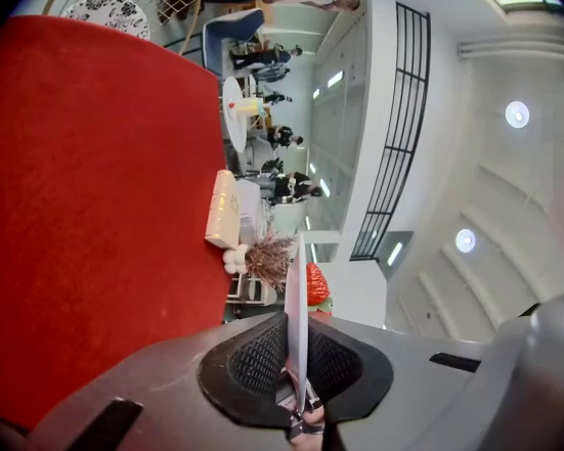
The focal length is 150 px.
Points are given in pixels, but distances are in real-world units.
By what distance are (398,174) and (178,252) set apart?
391.0cm

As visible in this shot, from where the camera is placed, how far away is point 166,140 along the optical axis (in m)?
0.230

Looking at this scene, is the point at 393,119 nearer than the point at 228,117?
No

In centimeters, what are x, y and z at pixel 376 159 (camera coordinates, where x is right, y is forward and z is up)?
(176.5, 255.6, 129.0)

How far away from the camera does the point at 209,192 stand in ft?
1.371

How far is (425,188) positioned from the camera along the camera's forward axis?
292.3 cm

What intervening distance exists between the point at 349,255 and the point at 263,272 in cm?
401.0

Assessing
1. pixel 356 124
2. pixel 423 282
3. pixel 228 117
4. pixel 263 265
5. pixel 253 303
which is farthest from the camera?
pixel 423 282

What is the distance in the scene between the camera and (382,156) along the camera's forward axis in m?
2.631

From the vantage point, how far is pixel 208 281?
15.44 inches

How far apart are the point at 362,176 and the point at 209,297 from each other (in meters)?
3.218

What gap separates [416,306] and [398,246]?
211.6 centimetres

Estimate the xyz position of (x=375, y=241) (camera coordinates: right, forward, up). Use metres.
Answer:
(2.555, 3.833, -0.424)

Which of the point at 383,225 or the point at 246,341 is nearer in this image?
the point at 246,341

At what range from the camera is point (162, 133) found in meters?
0.216

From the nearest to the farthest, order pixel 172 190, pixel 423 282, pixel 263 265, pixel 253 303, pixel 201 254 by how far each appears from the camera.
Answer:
pixel 172 190
pixel 201 254
pixel 263 265
pixel 253 303
pixel 423 282

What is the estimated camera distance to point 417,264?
3.835 meters

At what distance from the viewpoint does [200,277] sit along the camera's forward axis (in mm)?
353

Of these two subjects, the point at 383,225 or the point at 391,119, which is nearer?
the point at 391,119

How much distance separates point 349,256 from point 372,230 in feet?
3.032

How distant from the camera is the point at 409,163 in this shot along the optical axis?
2.616 m

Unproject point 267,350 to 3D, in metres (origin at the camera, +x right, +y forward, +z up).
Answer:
(-0.009, 0.074, -0.073)

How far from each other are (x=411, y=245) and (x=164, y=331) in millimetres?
5642
